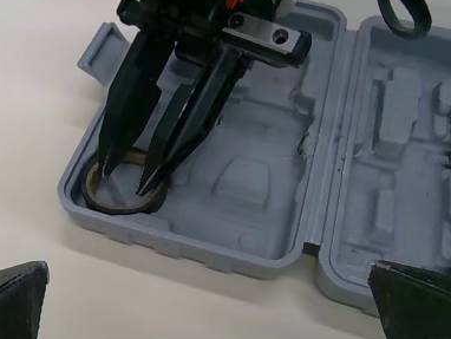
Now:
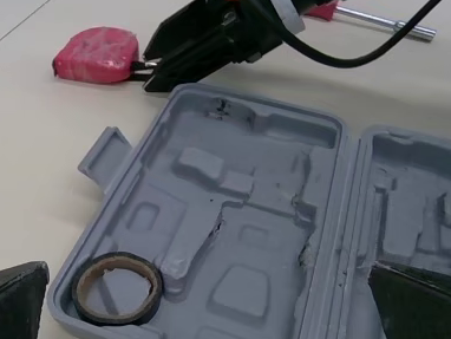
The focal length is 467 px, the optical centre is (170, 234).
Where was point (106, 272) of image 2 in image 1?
[113, 167]
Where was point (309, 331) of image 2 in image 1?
[310, 213]
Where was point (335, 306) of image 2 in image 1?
[334, 189]
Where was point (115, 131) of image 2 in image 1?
[111, 27]
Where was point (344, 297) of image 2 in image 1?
[342, 181]
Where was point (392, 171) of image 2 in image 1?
[389, 63]
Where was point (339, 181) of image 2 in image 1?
[337, 73]
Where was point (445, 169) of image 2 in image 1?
[441, 60]
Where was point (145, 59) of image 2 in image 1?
out of view
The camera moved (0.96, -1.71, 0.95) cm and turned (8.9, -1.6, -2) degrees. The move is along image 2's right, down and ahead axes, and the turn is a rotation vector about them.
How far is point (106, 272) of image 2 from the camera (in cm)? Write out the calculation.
Same point in image 1: (113, 167)
Lens distortion: small
Without the rotation = (113, 167) rotated by (-8.9, 1.6, 2) degrees = (128, 238)
Disparity in y = 238 − 272 = -34 px
Pixels from centre = 238 − 234 = 4 px
Depth = (focal length × move down − pixels from centre × move ahead) ÷ disparity = (467 × (-1.71) − 4 × 0.95) ÷ (-34) = (-798.57 − 3.8) ÷ (-34) = -802.37 ÷ (-34) = 23.6 cm
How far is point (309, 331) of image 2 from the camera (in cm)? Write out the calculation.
Same point in image 1: (310, 213)
Lens distortion: small
Without the rotation = (310, 213) rotated by (-8.9, 1.6, 2) degrees = (325, 291)
Disparity in y = 291 − 331 = -40 px
Pixels from centre = 291 − 234 = 57 px
Depth = (focal length × move down − pixels from centre × move ahead) ÷ disparity = (467 × (-1.71) − 57 × 0.95) ÷ (-40) = (-798.57 − 54.15) ÷ (-40) = -852.72 ÷ (-40) = 21.3 cm
